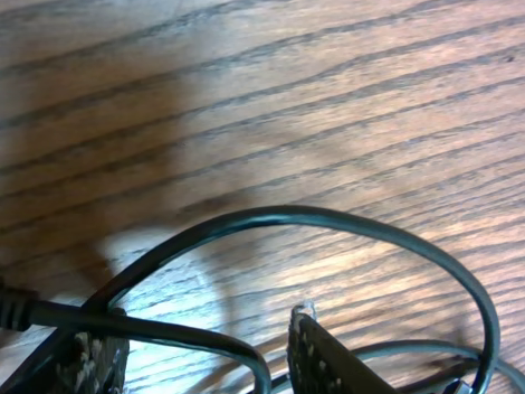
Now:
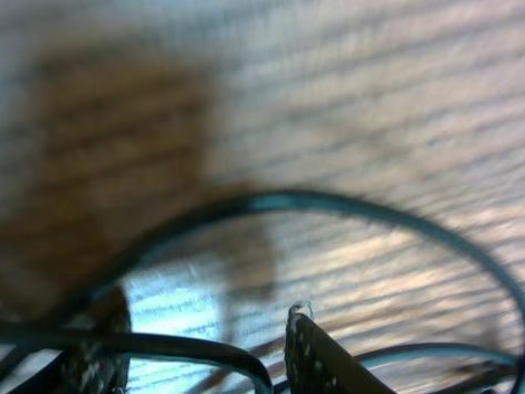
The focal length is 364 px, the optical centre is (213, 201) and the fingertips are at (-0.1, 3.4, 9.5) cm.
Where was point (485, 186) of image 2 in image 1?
[456, 201]
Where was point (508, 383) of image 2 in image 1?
[473, 375]
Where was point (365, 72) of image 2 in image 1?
[354, 101]
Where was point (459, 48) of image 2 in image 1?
[437, 82]
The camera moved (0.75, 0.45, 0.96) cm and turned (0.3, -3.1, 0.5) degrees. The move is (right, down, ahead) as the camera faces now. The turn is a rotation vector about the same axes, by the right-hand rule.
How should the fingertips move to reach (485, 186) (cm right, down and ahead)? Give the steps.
Match in image 1: (456, 201)
Lens distortion: small
Without the rotation = (456, 201) rotated by (-0.3, 3.1, -0.5) degrees = (486, 201)
Shift in y = 201 − 186 = 15 px
Pixels from centre = 201 − 201 = 0 px
Depth = (focal length × move down − pixels from centre × move ahead) / shift = (364 × 0.45 − 0 × 0.96) / 15 = (163.8 − 0) / 15 = 163.8 / 15 = 10.9 cm
Right of the camera ≈ 8.3 cm
Down from the camera ≈ -0.4 cm
From the fingertips = (right, down, depth) − fingertips = (8.3, -0.4, 10.9) − (-0.1, 3.4, 9.5) = (8.4, -3.8, 1.4) cm
Between the fingers? no
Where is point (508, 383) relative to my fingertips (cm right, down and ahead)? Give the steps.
Match in image 1: (473, 375)
Lens distortion: small
Without the rotation = (473, 375) rotated by (-0.3, 3.1, -0.5) degrees = (506, 382)
Shift in x = 506 − 508 = -2 px, too small to triangulate
Estimated depth ≈ 14.6 cm
Right of the camera ≈ 12.0 cm
Down from the camera ≈ 7.4 cm
From the fingertips = (right, down, depth) − fingertips = (12.0, 7.4, 14.6) − (-0.1, 3.4, 9.5) = (12.1, 4.0, 5.1) cm
Between the fingers? no
